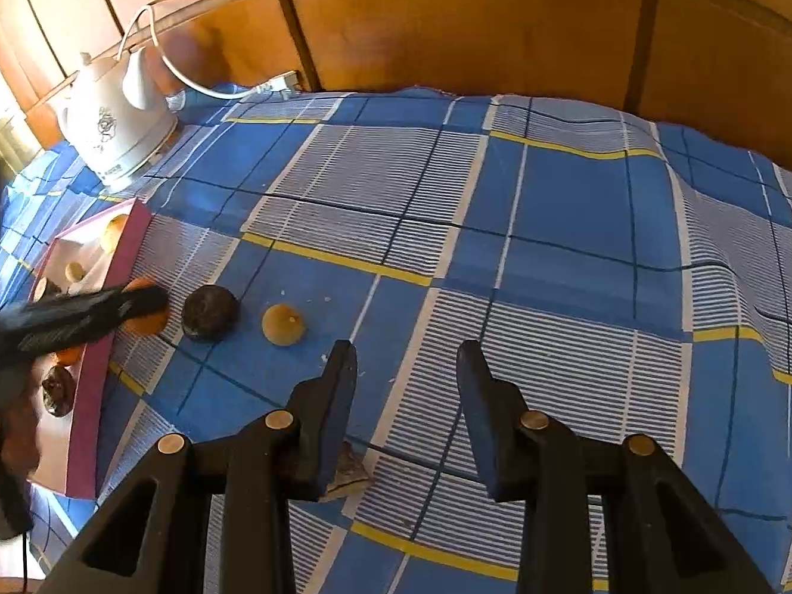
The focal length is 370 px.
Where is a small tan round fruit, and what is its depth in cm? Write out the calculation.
Pixel: (282, 324)
Edge pixels: (266, 309), (298, 341)
Span in the image = √((298 − 266)² + (341 − 309)²) = 45 px
Real span ≈ 2.8 cm
Distance = focal length × real span ÷ span in the image = 370 × 2.8 ÷ 45 = 23.0 cm
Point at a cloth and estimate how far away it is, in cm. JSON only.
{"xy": [657, 281], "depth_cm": 20.6}
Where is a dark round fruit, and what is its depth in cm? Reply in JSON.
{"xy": [210, 313], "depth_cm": 22.5}
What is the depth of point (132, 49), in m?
0.445
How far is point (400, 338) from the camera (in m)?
0.219
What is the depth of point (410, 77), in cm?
39.2
